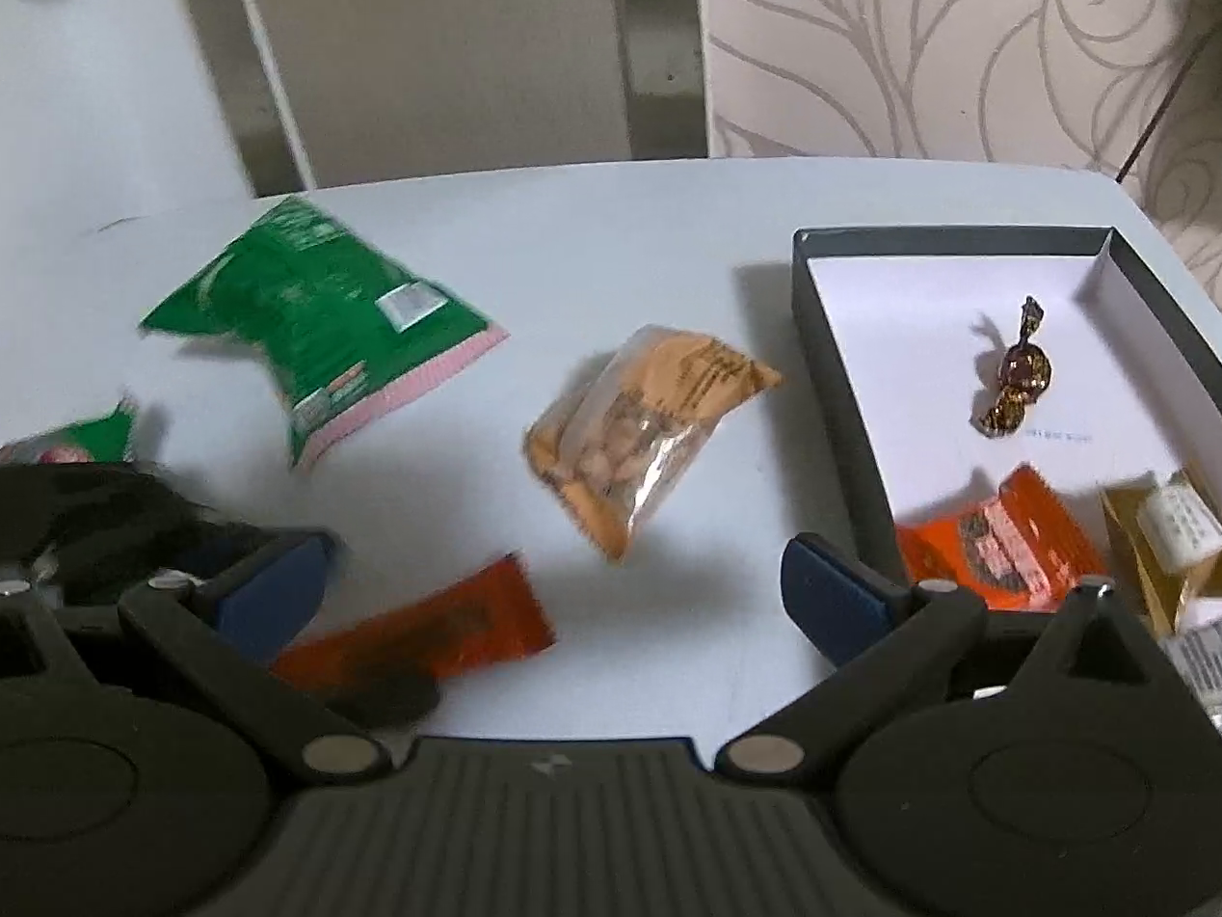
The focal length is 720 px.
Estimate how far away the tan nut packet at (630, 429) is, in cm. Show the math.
True span ≈ 7.6 cm
Opposite edges: (563, 508), (712, 336)
Apparent span = sqrt((712 - 563)^2 + (508 - 336)^2) = 228 px
Depth = focal length * true span / apparent span = 720 * 7.6 / 228 = 24.0 cm
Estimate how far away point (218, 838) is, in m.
0.041
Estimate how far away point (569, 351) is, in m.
0.300
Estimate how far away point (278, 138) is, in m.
0.521
